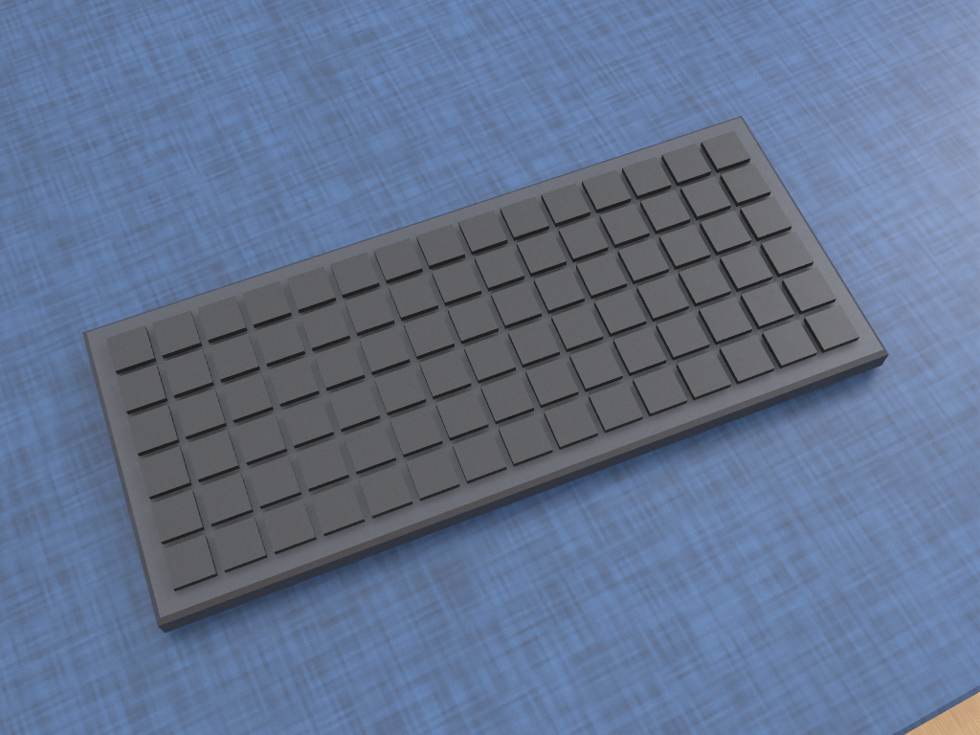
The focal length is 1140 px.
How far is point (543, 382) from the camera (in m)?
0.447
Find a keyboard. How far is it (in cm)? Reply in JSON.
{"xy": [464, 366], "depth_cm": 45.4}
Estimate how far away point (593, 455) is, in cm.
43.7
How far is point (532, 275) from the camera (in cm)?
47.2
